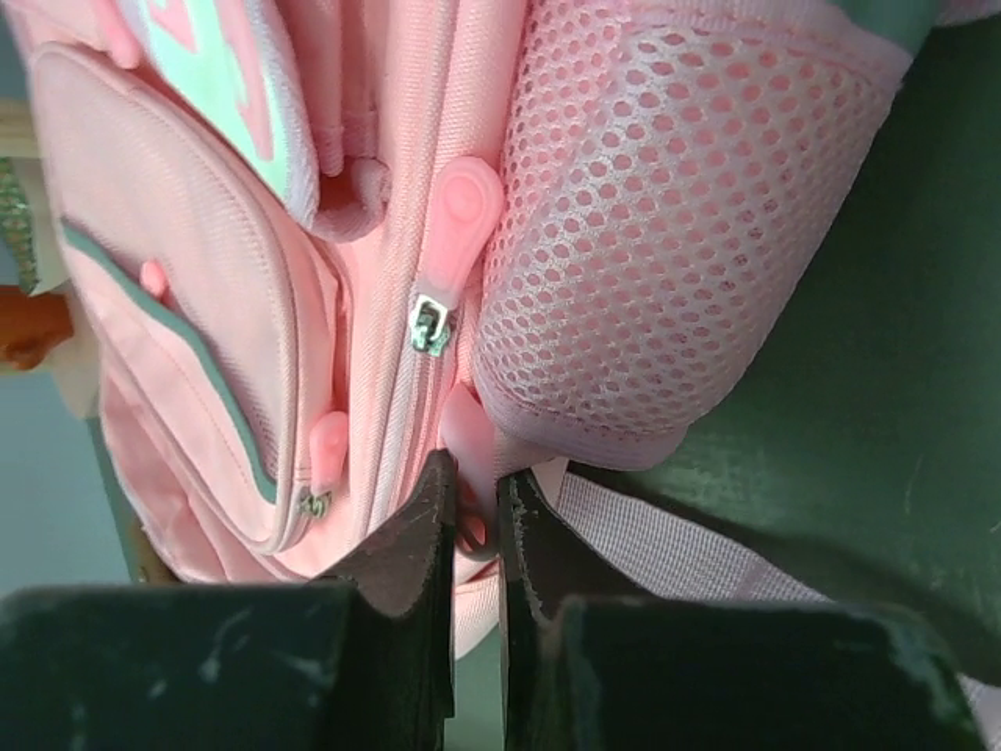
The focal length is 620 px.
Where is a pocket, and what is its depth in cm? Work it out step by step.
Position in the image: (224, 344)
Edges: (77, 49), (325, 501)
Apparent span = √((325 − 77)² + (501 − 49)²) = 516 px
Real span ≈ 17.8 cm
Distance from the camera = focal length × real span ÷ apparent span = 620 × 17.8 ÷ 516 = 21.4 cm
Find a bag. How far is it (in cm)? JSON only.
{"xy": [373, 233], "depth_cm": 13.8}
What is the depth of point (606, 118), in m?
0.089
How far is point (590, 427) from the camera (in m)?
0.113
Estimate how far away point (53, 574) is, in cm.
70.2
